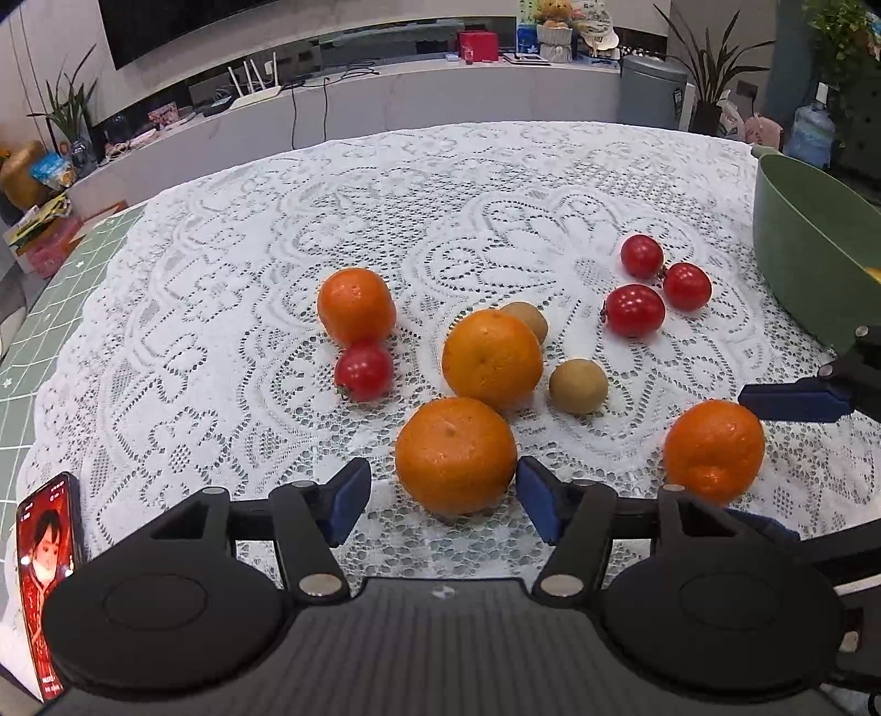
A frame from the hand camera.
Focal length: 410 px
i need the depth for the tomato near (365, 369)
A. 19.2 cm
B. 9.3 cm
A
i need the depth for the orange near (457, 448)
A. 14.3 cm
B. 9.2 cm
A
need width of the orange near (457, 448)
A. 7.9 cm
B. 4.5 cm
B
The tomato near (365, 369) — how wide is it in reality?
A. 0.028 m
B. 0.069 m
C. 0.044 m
A
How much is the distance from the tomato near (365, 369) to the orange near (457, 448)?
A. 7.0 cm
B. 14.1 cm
A
